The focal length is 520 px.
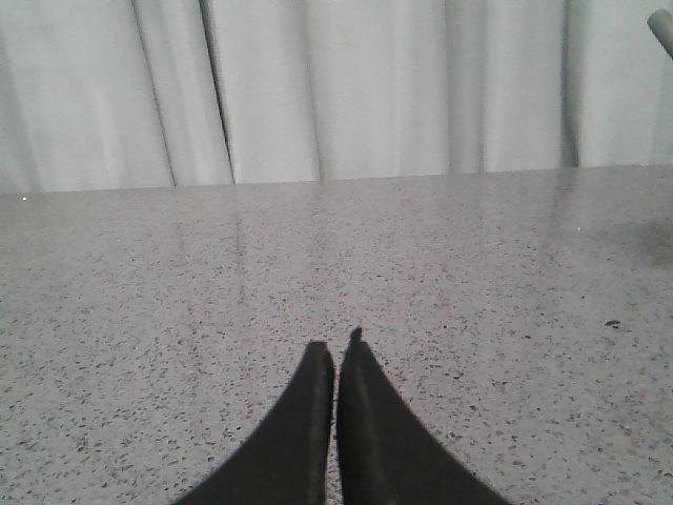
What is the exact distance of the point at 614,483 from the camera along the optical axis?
0.201 meters

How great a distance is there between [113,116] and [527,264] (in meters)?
0.450

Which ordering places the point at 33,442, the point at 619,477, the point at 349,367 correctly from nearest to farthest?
1. the point at 349,367
2. the point at 619,477
3. the point at 33,442

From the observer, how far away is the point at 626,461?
0.689 feet

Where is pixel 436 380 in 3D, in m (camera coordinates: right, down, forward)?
(0.051, 0.076, 0.265)

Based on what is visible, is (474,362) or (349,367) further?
(474,362)

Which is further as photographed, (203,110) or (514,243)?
(203,110)

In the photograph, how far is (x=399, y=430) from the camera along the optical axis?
0.079m

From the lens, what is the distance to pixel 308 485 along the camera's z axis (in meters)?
0.064

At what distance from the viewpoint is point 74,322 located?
0.343 metres

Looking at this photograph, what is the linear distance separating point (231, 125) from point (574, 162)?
1.353 feet

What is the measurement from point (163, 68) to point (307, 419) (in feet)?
1.804

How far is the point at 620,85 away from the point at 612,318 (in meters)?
0.382

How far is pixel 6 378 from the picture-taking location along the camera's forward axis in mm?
288

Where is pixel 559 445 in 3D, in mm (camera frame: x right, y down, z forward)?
(94, 90, 220)

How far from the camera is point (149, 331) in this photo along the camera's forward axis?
0.326m

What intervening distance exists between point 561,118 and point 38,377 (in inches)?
22.53

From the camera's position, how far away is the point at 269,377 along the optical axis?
276mm

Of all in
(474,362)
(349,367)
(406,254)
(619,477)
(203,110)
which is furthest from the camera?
(203,110)

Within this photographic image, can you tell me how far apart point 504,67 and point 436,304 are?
34.6cm

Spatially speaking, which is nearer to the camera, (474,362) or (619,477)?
(619,477)

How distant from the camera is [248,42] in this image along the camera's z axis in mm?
549

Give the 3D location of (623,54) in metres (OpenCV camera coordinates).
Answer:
(0.312, -0.194, 0.572)
